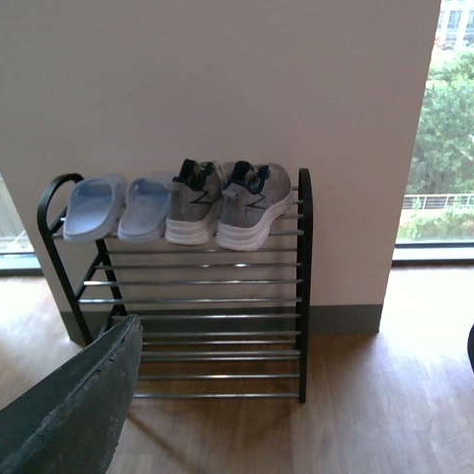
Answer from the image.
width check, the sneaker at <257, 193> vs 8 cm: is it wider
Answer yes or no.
yes
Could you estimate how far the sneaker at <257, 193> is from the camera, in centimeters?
65.0
